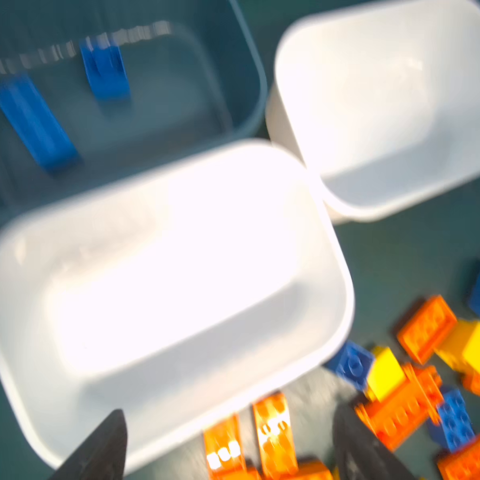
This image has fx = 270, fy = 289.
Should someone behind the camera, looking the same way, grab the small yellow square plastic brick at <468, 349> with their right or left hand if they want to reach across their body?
Left
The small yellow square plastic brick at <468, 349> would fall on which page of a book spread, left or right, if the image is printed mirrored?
Left
